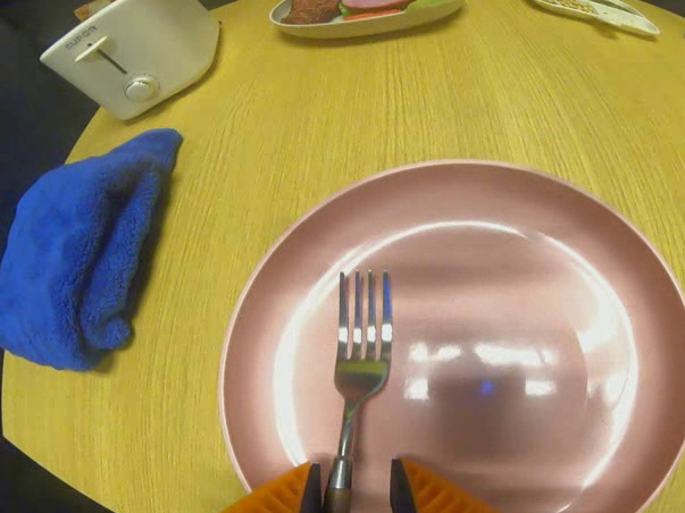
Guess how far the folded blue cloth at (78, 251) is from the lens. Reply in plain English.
167 mm, roughly.
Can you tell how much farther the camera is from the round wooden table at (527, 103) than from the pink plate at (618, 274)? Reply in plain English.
Depth difference is 77 mm.
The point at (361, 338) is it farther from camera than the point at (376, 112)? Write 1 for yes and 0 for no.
0
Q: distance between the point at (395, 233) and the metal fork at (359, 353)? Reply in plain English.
They're about 64 mm apart.
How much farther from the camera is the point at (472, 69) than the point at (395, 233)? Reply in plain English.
The point at (472, 69) is farther by 61 mm.
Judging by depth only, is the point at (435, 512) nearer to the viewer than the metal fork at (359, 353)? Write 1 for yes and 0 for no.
1
